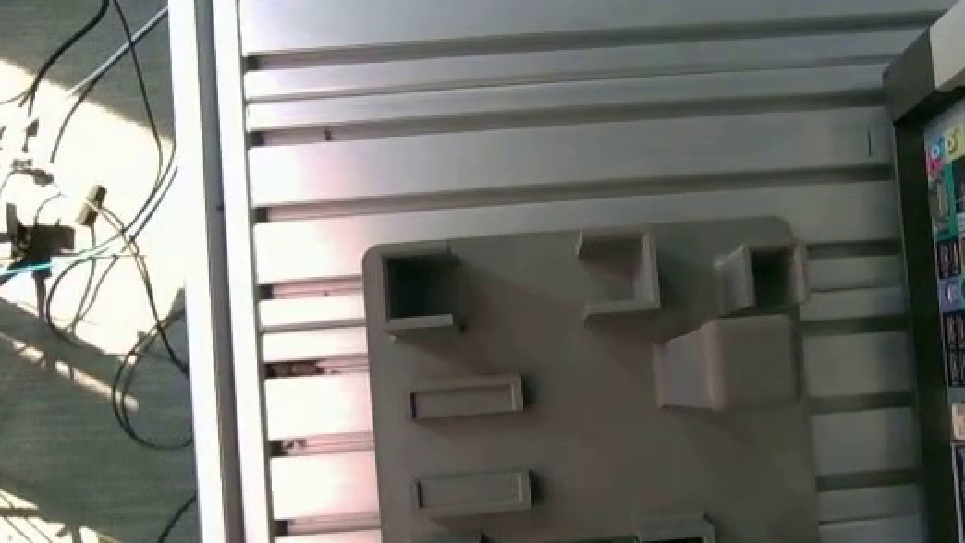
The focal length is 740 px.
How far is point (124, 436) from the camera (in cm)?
118.6
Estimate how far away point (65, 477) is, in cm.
118.0
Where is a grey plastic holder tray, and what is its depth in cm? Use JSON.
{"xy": [592, 422], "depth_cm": 36.2}
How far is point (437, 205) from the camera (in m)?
0.374
